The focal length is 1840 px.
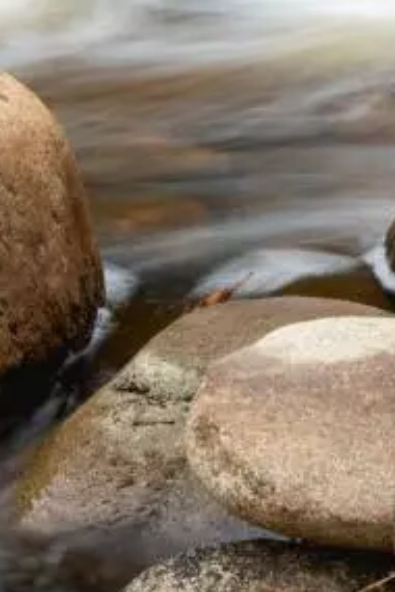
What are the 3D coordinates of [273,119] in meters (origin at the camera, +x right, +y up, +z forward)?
(0.33, 0.76, 7.89)

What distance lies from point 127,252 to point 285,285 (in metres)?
0.62

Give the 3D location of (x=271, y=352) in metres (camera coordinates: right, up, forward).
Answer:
(0.16, -0.12, 3.92)

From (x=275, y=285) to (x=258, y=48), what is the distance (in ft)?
10.0

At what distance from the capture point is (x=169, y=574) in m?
3.79

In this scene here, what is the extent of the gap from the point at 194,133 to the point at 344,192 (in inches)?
40.4

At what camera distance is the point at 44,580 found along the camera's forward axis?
170 inches

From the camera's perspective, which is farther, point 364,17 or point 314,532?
point 364,17

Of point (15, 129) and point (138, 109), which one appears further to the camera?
point (138, 109)

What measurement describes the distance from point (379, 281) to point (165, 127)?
214cm

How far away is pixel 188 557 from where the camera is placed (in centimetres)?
384

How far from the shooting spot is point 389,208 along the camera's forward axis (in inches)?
263

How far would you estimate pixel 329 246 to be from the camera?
6331mm

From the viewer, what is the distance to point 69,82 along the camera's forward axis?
850cm

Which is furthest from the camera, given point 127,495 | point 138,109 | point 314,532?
point 138,109

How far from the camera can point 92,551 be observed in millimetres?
4345

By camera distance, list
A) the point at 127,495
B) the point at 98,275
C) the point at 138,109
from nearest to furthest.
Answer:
the point at 127,495 < the point at 98,275 < the point at 138,109

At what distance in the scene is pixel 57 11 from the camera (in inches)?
373

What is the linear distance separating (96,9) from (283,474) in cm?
613

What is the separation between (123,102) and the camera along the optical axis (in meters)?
8.16

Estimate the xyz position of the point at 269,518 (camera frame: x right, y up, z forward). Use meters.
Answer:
(0.15, -0.45, 3.71)

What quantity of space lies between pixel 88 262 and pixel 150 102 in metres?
2.82

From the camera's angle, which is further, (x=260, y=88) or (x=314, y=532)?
(x=260, y=88)
